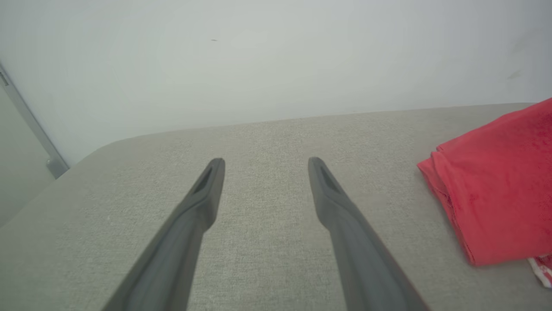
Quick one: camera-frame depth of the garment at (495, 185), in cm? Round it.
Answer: 20 cm
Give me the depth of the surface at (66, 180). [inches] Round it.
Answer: 14 in
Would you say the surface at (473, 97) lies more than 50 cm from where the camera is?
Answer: Yes
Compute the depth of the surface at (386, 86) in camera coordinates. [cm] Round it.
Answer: 60 cm
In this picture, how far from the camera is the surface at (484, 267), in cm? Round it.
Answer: 17 cm
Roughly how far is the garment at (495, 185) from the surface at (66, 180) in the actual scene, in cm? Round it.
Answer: 60 cm
